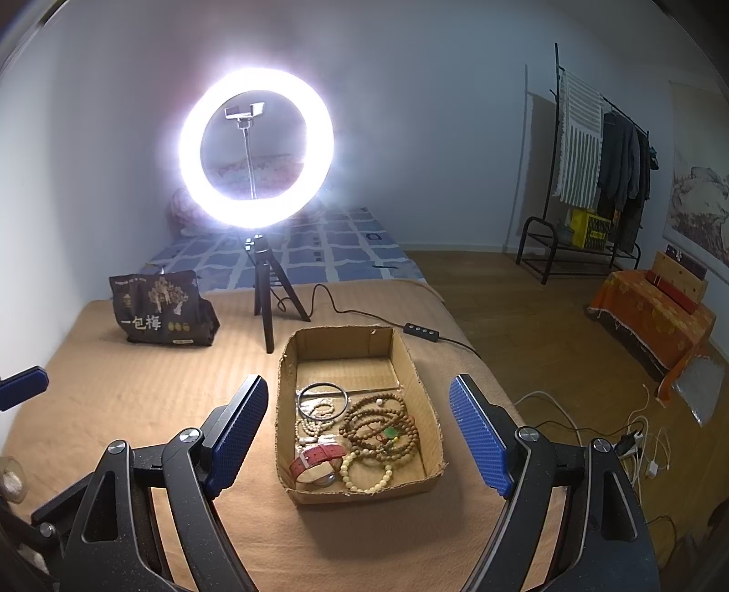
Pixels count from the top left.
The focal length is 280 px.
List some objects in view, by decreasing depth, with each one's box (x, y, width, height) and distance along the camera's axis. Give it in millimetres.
1. yellow box: [570, 209, 41, 41]; 1463 mm
2. cardboard box: [276, 326, 170, 178]; 457 mm
3. black snack bag: [109, 270, 111, 76]; 442 mm
4. ring light: [179, 68, 155, 161]; 414 mm
5. brown bead bracelet: [339, 393, 80, 69]; 337 mm
6. red strap: [289, 444, 57, 37]; 249 mm

